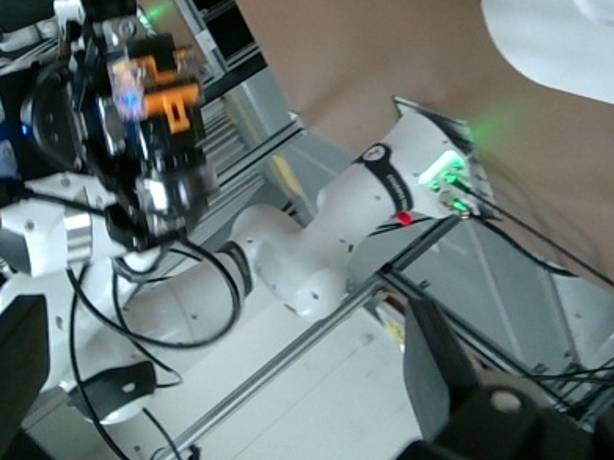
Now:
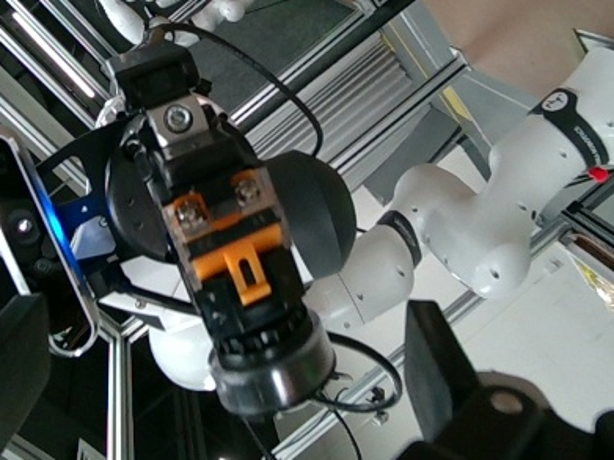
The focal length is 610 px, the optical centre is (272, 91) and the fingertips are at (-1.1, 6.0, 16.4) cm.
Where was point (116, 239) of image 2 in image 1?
[23, 161]
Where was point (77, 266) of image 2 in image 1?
out of view
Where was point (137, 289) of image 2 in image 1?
[40, 195]
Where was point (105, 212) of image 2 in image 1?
[16, 135]
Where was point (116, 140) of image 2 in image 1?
[33, 80]
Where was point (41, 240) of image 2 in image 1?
out of view
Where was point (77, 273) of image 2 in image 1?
out of view
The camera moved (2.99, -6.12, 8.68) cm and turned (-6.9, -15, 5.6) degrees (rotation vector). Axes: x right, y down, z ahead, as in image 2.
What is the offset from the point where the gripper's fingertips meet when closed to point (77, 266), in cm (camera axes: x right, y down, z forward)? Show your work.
Match in image 1: out of view, so can't triangulate
Depth by eye ≈ 26.9 cm
Right of the camera = (x − centre x) × depth / focal length = (77 − 272) × 26.9 / 610 = -8.6 cm
Down from the camera = (y − centre y) × depth / focal length = (266 − 91) × 26.9 / 610 = 7.7 cm
Offset = (right, down, depth) − fingertips = (-8.6, 7.7, 26.9) − (-1.1, 6.0, 16.4) = (-7.5, 1.7, 10.5) cm
Is that point where the fingertips would close? no
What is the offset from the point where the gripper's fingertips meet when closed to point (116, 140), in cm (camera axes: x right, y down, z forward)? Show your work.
Match in image 1: (33, 80)
Lens distortion: small
Corrected for the turn = (33, 80) rotated by (6.9, 15, -5.6) degrees = (199, 23)
Disparity in y = 23 − 140 = -117 px
Pixels from centre = 23 − 91 = -68 px
Depth = (focal length × move down − pixels from centre × move ahead) / disparity = (610 × (-6.12) − (-68) × 8.68) / (-117) = (-3733.2 − (-590.24)) / (-117) = -3142.96 / (-117) = 26.9 cm
Right of the camera = (x − centre x) × depth / focal length = (116 − 272) × 26.9 / 610 = -6.9 cm
Down from the camera = (y − centre y) × depth / focal length = (140 − 91) × 26.9 / 610 = 2.2 cm
Offset = (right, down, depth) − fingertips = (-6.9, 2.2, 26.9) − (-1.1, 6.0, 16.4) = (-5.8, -3.8, 10.5) cm
Is that point where the fingertips would close? no
